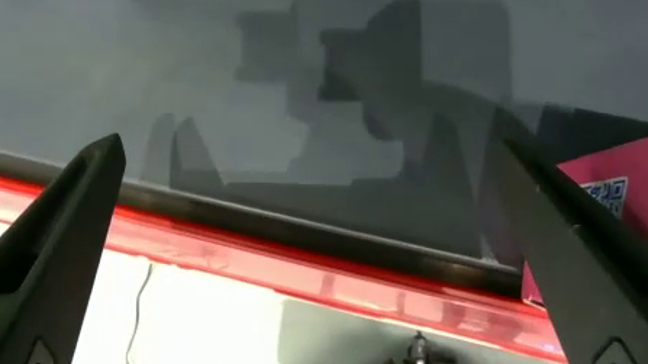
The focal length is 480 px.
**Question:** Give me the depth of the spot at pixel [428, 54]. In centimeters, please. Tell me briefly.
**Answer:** About 16.9 cm.

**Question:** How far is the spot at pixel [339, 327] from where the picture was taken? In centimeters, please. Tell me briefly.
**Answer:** Maybe 102.8 cm.

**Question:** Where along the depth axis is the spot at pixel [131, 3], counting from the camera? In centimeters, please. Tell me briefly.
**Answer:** About 16.9 cm from the camera.

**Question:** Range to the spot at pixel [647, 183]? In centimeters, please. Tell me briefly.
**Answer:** It's 11.2 cm away.

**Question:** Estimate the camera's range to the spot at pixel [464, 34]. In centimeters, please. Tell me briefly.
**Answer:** Maybe 17.0 cm.

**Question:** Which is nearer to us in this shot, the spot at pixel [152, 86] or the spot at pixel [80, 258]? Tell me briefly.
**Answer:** The spot at pixel [80, 258], it seems.

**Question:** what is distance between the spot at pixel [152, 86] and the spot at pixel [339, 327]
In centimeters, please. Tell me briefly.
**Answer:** roughly 93.4 cm

